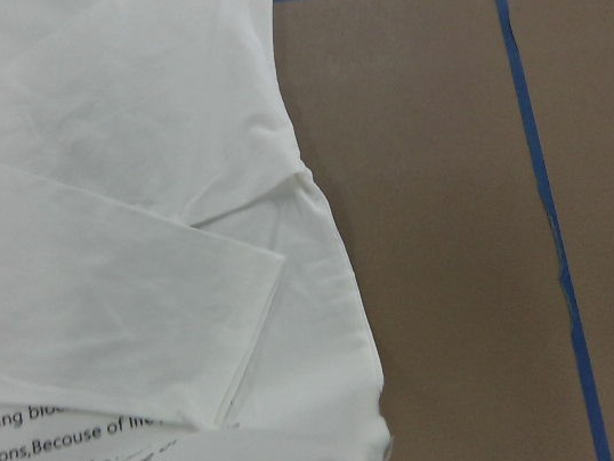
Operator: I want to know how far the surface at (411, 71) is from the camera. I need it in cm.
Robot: 41.9 cm.
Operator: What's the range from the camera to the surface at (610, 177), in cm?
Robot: 40.4 cm.
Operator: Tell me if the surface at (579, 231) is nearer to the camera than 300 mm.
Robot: No.
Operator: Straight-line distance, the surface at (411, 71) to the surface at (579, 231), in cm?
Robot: 17.8 cm.
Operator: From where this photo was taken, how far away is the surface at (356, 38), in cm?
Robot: 42.4 cm.
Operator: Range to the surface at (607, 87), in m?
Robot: 0.419 m.
